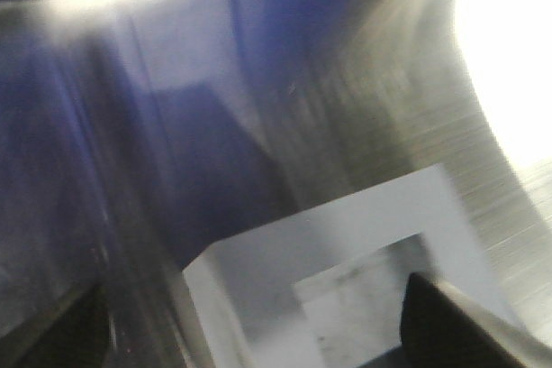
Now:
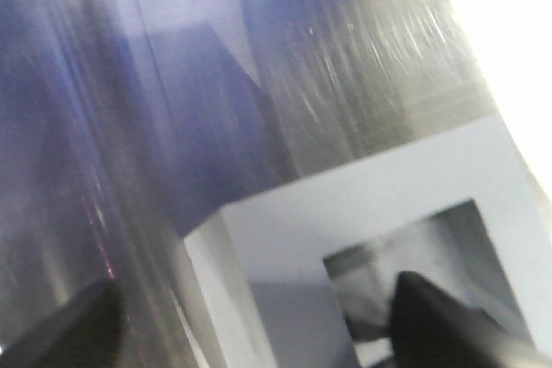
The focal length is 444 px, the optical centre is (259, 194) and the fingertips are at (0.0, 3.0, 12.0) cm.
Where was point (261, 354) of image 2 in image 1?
[243, 365]
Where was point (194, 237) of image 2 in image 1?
[191, 269]
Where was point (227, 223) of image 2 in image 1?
[219, 255]
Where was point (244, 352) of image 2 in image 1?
[231, 367]
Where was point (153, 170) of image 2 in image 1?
[155, 211]
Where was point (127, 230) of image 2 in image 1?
[130, 264]
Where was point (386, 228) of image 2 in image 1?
[351, 258]
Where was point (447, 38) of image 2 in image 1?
[414, 89]
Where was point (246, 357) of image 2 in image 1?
out of view
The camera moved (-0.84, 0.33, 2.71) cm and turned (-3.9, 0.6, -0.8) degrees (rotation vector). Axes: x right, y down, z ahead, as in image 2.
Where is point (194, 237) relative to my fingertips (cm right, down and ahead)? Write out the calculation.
In image 1: (191, 269)
Lens distortion: small
With the camera's turn undone = (191, 269) rotated by (3.9, -0.6, 0.8) degrees = (186, 237)
Parallax in x = 186 − 194 = -8 px, too small to triangulate
Estimated depth ≈ 15.8 cm
Right of the camera = (x − centre x) × depth ÷ focal length = (194 − 259) × 15.8 ÷ 444 = -2.3 cm
Down from the camera = (y − centre y) × depth ÷ focal length = (237 − 194) × 15.8 ÷ 444 = 1.5 cm
From the fingertips = (right, down, depth) − fingertips = (-2.3, 1.5, 15.8) − (0.0, 3.0, 12.0) = (-2.3, -1.5, 3.8) cm
Between the fingers? no
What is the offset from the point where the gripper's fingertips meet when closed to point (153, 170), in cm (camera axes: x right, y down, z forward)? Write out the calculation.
In image 1: (155, 211)
Lens distortion: small
With the camera's turn undone = (155, 211) rotated by (3.9, -0.6, 0.8) degrees = (150, 179)
Parallax in y = 179 − 170 = 9 px, too small to triangulate
Estimated depth ≈ 18.9 cm
Right of the camera = (x − centre x) × depth ÷ focal length = (153 − 259) × 18.9 ÷ 444 = -4.5 cm
Down from the camera = (y − centre y) × depth ÷ focal length = (170 − 194) × 18.9 ÷ 444 = -1.0 cm
From the fingertips = (right, down, depth) − fingertips = (-4.5, -1.0, 18.9) − (0.0, 3.0, 12.0) = (-4.5, -4.0, 6.9) cm
Between the fingers? no
